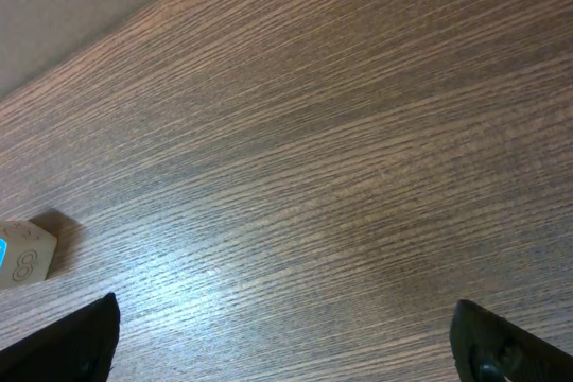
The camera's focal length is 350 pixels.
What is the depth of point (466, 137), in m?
0.148
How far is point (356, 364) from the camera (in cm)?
15.5
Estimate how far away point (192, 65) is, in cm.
18.6
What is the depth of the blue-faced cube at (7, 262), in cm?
18.8
